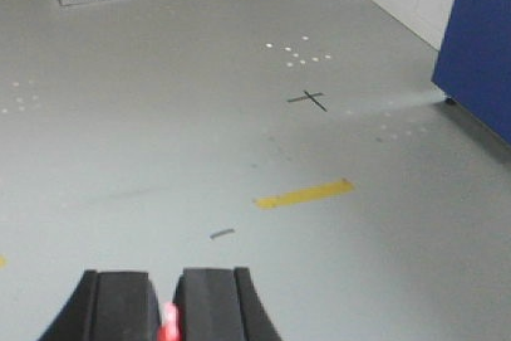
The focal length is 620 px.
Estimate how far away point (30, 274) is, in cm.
143.7
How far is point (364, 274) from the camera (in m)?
1.434
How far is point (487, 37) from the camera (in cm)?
169.7
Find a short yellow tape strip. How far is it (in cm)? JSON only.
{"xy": [305, 194], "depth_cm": 165.6}
